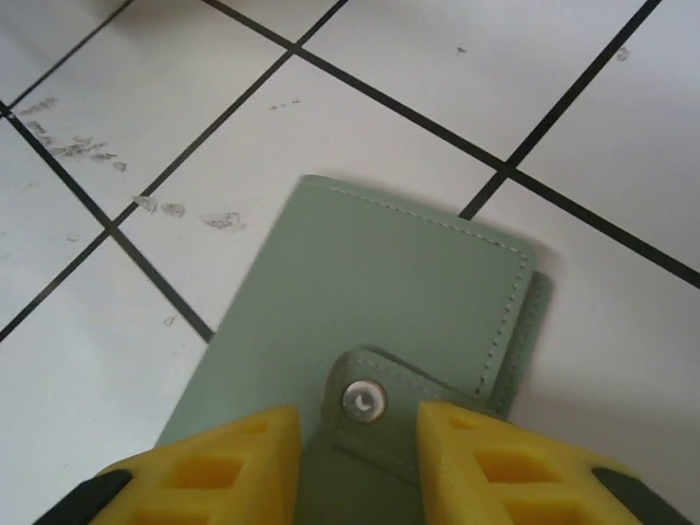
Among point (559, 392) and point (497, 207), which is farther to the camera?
point (497, 207)

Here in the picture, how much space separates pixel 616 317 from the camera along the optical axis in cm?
11.2

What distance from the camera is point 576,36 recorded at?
0.478 feet

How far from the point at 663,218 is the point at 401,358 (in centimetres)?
8.3

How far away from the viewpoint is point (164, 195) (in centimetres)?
16.0

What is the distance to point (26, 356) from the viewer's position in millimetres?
148

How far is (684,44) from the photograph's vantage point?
0.14m

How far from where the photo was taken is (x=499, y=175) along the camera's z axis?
0.13m

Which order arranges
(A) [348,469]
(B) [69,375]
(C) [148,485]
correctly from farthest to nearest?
(B) [69,375] → (A) [348,469] → (C) [148,485]

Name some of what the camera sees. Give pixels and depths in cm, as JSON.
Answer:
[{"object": "holder", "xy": [372, 284], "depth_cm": 11.3}]

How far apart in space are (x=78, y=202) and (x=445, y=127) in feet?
0.47

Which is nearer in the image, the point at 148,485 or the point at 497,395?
the point at 148,485

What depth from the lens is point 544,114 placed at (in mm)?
138

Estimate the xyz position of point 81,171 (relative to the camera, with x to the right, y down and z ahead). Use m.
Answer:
(-0.109, -0.039, 0.175)

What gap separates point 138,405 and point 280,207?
77 millimetres

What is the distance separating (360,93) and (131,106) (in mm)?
100

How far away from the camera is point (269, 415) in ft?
0.27

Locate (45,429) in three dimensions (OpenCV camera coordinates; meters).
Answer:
(-0.097, 0.052, 0.136)
